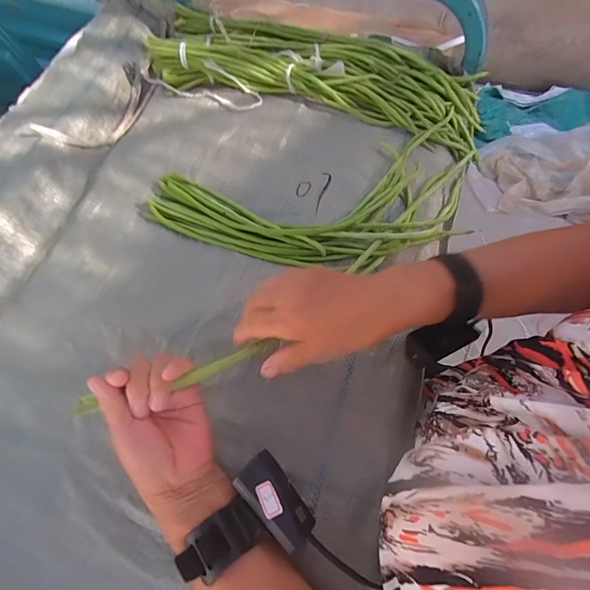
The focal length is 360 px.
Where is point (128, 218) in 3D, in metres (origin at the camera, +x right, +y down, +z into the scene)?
(-0.214, -0.099, 0.462)

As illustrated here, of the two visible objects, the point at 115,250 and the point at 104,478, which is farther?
the point at 115,250

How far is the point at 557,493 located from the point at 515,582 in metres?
0.045

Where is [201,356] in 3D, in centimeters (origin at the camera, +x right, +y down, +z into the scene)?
(-9.9, 6.4, 37.8)

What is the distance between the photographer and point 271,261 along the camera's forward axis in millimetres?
427

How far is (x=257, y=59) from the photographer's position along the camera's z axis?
0.526 meters

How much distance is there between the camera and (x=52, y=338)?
0.390 meters

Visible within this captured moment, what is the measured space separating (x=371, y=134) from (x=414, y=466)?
44.0 centimetres

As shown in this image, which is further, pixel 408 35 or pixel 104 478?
pixel 408 35

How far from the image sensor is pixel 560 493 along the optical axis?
6.57 inches

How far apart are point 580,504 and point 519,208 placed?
1687mm

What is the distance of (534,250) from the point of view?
305 millimetres

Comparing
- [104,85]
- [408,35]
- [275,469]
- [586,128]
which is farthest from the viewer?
[586,128]

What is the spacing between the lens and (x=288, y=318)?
0.289 meters

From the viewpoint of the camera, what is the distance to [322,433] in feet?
1.116

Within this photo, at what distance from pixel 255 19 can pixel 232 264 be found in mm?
446

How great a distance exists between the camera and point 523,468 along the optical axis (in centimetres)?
19.3

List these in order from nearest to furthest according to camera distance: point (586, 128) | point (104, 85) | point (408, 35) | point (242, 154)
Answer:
point (242, 154), point (104, 85), point (408, 35), point (586, 128)

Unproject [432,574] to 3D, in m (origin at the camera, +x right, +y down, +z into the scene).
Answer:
(0.079, 0.160, 0.205)

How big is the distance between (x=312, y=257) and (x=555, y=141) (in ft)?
5.980

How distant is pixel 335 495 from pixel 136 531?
17.6cm

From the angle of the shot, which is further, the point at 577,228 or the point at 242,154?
the point at 242,154

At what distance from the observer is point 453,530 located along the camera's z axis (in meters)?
0.204
